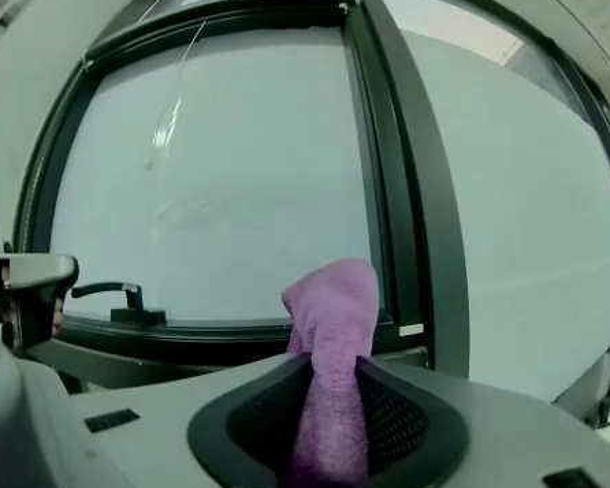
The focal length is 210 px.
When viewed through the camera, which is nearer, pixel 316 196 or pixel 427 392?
pixel 427 392

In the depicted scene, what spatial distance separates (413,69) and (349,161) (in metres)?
0.213

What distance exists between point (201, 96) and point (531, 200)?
2.671ft

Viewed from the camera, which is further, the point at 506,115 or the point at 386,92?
the point at 506,115

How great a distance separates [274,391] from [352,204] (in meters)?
0.325

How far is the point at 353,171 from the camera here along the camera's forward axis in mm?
362

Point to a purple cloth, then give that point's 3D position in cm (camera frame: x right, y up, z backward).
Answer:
(330,372), at (1.1, -6.5, -9.3)

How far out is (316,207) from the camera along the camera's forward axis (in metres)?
0.358

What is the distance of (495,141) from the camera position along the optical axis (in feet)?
1.123

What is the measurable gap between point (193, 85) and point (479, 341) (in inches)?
32.97

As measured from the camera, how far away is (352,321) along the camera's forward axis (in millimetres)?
107

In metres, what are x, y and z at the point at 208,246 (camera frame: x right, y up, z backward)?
(-0.171, -0.004, -0.358)

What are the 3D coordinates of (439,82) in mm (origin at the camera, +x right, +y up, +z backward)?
(312, 409, -369)

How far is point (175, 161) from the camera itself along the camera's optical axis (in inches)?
15.19

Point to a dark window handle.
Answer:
(133, 300)

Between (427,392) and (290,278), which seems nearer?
(427,392)

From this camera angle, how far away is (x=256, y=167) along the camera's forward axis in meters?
0.373

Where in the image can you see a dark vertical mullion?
(416, 181)

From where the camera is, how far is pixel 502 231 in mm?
313

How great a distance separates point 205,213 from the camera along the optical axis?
367 mm
